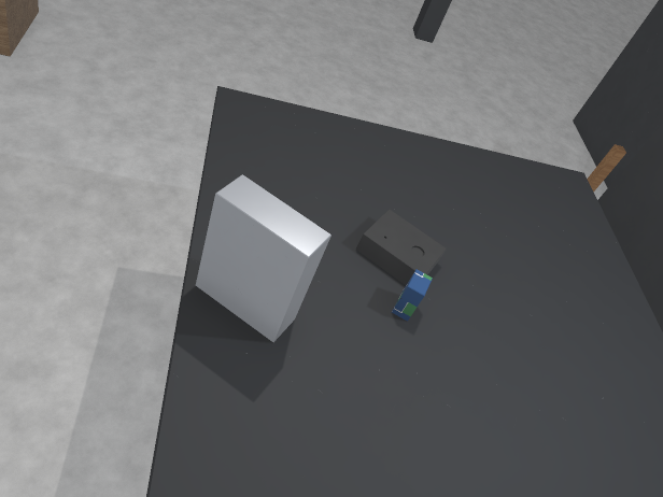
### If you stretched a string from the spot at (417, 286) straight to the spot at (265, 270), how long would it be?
206 millimeters

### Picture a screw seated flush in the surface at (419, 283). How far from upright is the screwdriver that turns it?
0°

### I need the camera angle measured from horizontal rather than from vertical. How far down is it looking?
45°

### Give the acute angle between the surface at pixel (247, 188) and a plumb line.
90°

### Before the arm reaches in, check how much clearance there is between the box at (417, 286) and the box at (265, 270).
131 millimeters

